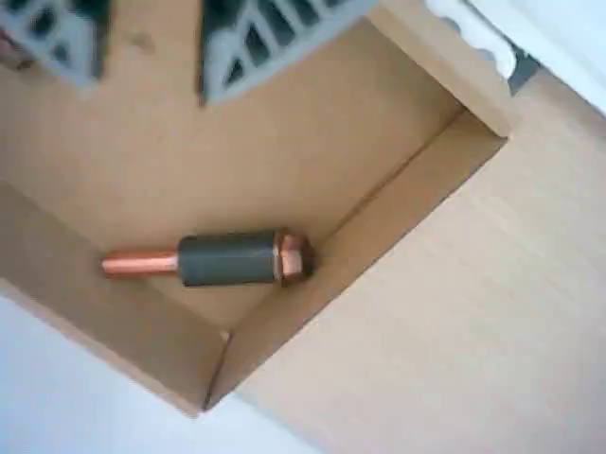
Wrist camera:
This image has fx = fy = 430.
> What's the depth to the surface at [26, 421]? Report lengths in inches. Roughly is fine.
10 in.
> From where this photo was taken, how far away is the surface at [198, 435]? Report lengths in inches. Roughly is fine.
11 in.
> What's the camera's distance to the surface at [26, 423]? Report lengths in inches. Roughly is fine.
10 in.
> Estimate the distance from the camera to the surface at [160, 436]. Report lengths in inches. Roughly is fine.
10 in.
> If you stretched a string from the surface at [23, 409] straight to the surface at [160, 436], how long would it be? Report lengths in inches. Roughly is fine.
3 in.
